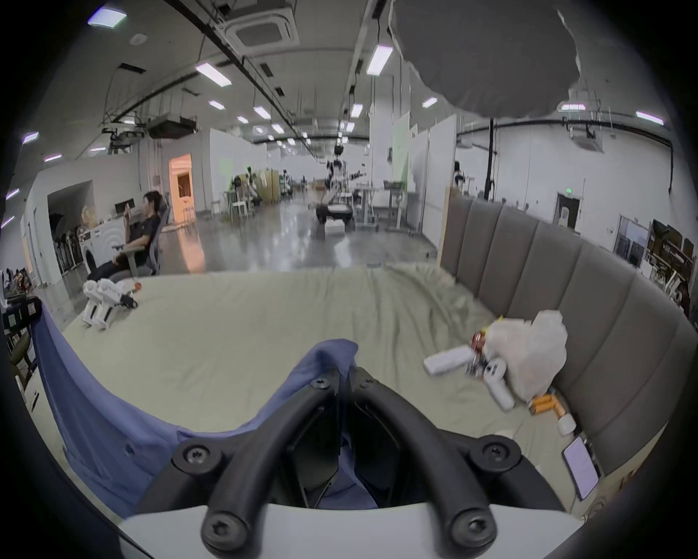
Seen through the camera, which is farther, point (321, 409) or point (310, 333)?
point (310, 333)

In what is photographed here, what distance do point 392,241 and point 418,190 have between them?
1.117m

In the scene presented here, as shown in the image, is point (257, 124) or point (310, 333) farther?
point (257, 124)

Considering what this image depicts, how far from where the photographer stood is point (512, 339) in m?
0.363

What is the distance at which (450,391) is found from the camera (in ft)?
1.230

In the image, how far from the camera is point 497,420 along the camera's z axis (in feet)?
0.950

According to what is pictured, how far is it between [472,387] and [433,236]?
274.0cm

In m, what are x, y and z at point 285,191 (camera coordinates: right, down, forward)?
(-2.100, -2.910, 6.202)

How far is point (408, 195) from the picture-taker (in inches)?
146.88

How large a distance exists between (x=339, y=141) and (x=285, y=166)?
1.938 m

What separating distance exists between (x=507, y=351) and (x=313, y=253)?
239.0cm

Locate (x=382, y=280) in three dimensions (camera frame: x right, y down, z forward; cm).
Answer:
(13.2, 0.1, 82.1)

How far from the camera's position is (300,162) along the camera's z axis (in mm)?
5938

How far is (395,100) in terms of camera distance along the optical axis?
4.233m

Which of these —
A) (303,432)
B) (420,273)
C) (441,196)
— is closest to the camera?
(303,432)

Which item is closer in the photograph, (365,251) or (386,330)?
(386,330)

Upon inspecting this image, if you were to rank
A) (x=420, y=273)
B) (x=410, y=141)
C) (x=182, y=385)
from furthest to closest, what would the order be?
(x=410, y=141), (x=420, y=273), (x=182, y=385)

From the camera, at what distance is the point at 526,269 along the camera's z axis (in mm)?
445

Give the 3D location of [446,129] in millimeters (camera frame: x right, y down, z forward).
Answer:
(1213, -1880, 1946)

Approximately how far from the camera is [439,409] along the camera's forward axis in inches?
13.41

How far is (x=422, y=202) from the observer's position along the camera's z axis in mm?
3103

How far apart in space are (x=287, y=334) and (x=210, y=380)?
0.240m

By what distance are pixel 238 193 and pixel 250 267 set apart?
14.117 ft
